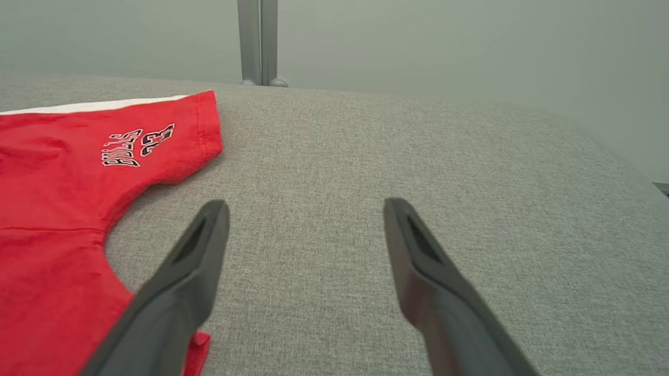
The camera's distance to pixel x=230, y=55 comes out to 72.8 cm.
Looking through the camera, pixel x=577, y=290 is about 25.3 cm away.
The real-world distance between pixel x=568, y=34 and pixel x=577, y=290 is approximately 63.0 cm.
The distance from the camera to pixel x=623, y=21 is 70.4 cm.
Comparing pixel x=482, y=31 with pixel x=459, y=155, the object at greater depth is pixel x=482, y=31.
Pixel x=333, y=24 sits 71.0 cm from the camera.
Pixel x=333, y=24 lies at a distance from pixel x=482, y=31 of about 26.2 cm.
Along the camera's viewing axis, pixel x=568, y=34 is 72.1 cm out.
